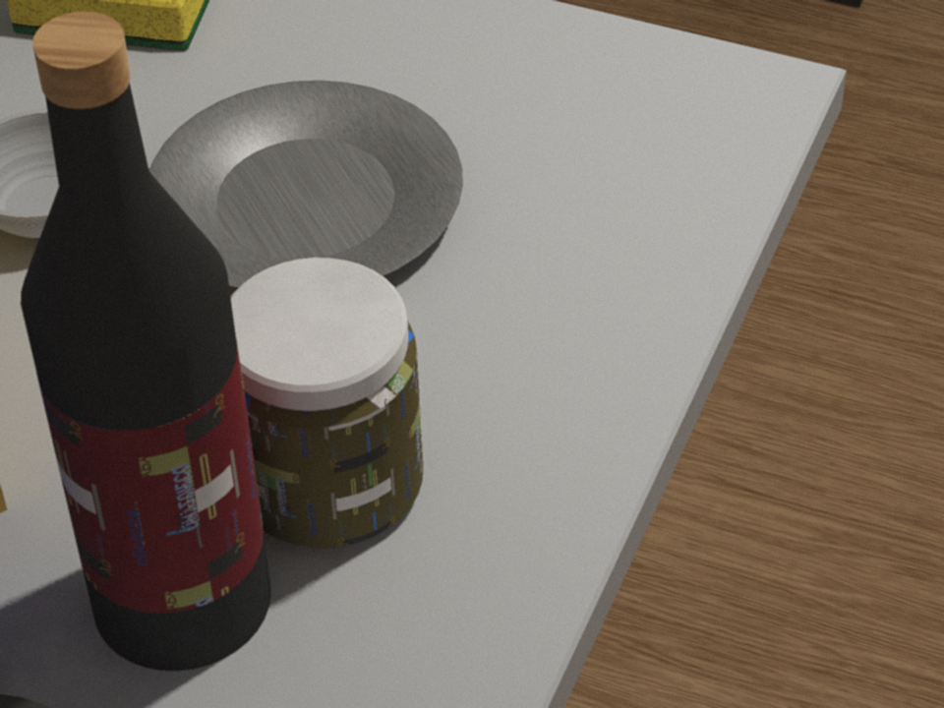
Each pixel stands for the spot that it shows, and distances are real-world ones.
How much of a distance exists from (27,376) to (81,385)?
0.249 m

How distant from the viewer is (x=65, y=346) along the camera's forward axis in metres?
0.797

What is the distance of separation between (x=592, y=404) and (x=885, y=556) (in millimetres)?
909

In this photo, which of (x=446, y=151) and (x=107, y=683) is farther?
(x=446, y=151)

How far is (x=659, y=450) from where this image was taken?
39.70 inches

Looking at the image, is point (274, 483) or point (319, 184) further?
point (319, 184)

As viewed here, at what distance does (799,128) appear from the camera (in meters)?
1.159

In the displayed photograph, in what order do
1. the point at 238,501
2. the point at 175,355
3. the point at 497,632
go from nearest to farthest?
the point at 175,355, the point at 238,501, the point at 497,632

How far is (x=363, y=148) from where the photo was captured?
3.766ft

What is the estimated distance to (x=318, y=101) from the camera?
3.815 feet

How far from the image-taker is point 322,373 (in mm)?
904

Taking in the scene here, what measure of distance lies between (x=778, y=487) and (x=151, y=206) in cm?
121.9

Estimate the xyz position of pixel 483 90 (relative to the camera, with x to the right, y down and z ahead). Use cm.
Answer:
(0.6, -13.9, 118.5)

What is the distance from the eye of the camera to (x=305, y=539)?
37.92 inches

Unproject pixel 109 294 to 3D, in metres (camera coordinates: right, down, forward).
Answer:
(-0.127, -0.021, 0.785)

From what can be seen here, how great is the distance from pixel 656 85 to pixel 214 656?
0.422 metres

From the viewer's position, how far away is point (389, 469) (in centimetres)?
94.8

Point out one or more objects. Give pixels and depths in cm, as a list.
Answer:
- bottle (140, 376): 80.2 cm
- plate (313, 176): 113.4 cm
